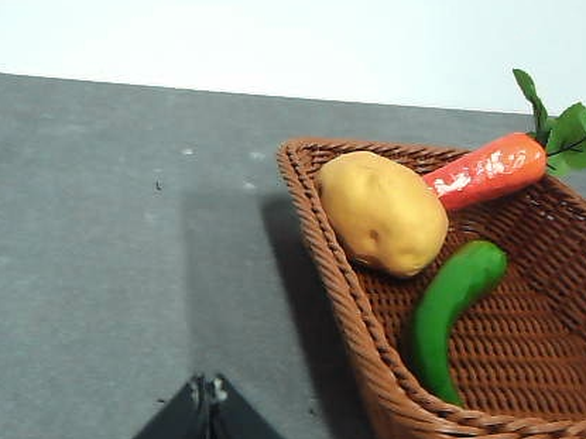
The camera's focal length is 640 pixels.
How far should the end effector advance along its axis to be level with the dark green pepper?
Answer: It's 22.2 cm.
How far should the end effector advance along its axis to be level with the wicker basket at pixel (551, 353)?
Answer: It's 20.0 cm.
How far should the end effector advance along its axis to be level with the potato?
Answer: It's 24.1 cm.
What's the lateral misalignment of the dark green pepper relative to the jaws?
Answer: Probably 14.8 cm to the right.
Left of the end effector or right of it, where's the wicker basket?
Answer: Right for the wicker basket.
